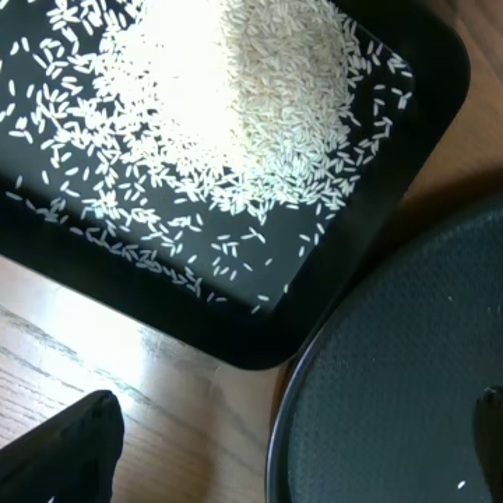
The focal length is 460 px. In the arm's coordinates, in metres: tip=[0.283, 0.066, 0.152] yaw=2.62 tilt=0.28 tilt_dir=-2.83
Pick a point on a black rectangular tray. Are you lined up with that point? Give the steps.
Black rectangular tray: at (254, 341)
Going straight down, the gripper lands at: (242, 242)
Gap right in the picture ≈ 0.005 m
Gap up in the picture ≈ -0.053 m
Picture right, in the arm's axes = (cos(yaw), sin(yaw)) = (cos(2.62), sin(2.62)) = (-0.867, 0.498)
Picture up, in the arm's axes = (-sin(yaw), cos(yaw)) = (-0.498, -0.867)
Move = gap right × picture right + gap up × picture up = 0.005 × (-0.867, 0.498) + (-0.053) × (-0.498, -0.867) = (0.022, 0.048) m
Target = tip + move = (0.283, 0.066) + (0.022, 0.048) = (0.305, 0.114) m
Length of the move = √(0.022² + 0.048²) = 0.053 m
Lined up (within 0.02 m)? 0.053 ≥ 0.02, so no
